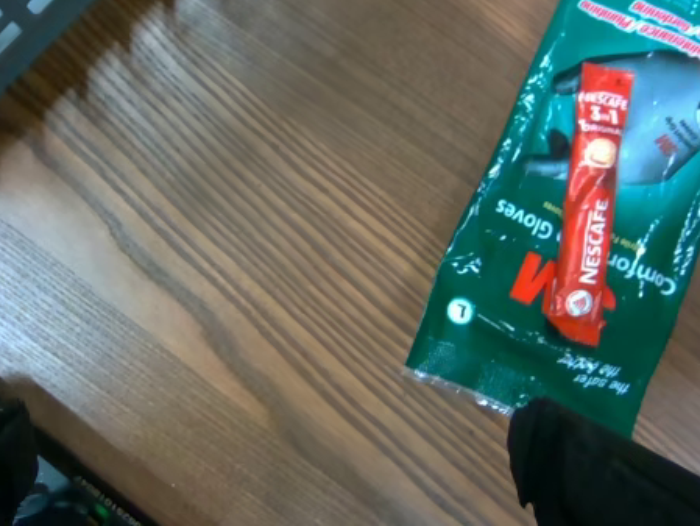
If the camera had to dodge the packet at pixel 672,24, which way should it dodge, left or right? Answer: left
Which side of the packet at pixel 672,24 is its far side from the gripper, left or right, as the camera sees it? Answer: right
